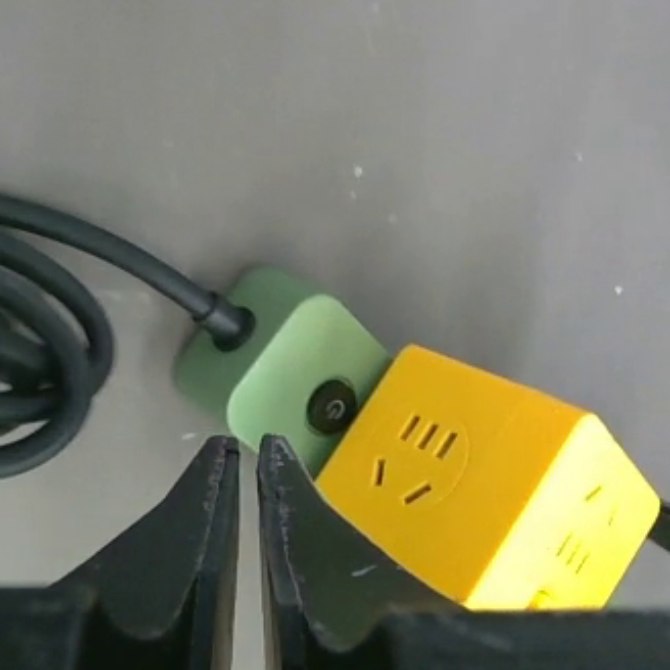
- L/R offset from the gripper to the yellow plug: 0.058 meters right.
- end effector approach offset of the yellow plug: 0.016 meters.
